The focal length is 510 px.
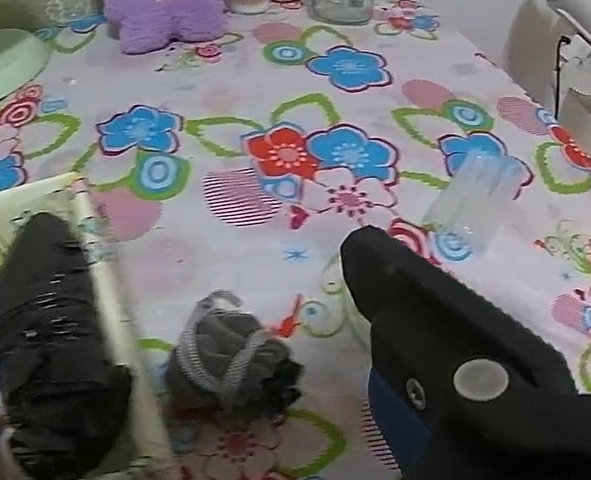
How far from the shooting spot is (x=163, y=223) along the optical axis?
333mm

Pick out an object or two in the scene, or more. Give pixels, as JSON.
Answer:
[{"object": "clear plastic cup", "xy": [479, 194]}]

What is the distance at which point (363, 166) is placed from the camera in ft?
1.263

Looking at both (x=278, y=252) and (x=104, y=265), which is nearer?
(x=104, y=265)

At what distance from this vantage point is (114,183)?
359mm

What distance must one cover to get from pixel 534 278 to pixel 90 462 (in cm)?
29.0

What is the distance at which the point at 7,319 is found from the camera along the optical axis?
5.83 inches

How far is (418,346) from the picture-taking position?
7.0cm

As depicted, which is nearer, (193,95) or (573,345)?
(573,345)

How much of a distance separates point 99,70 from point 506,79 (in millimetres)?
431

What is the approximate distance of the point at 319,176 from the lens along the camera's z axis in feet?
1.233

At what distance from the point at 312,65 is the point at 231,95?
96 millimetres

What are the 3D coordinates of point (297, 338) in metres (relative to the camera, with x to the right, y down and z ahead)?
(0.002, 0.055, 0.282)

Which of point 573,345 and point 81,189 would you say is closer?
point 81,189

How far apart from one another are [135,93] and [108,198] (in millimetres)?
147

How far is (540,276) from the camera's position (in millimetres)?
319

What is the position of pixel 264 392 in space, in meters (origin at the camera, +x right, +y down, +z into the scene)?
(-0.013, 0.071, 0.230)

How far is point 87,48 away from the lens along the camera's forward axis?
1.686 ft
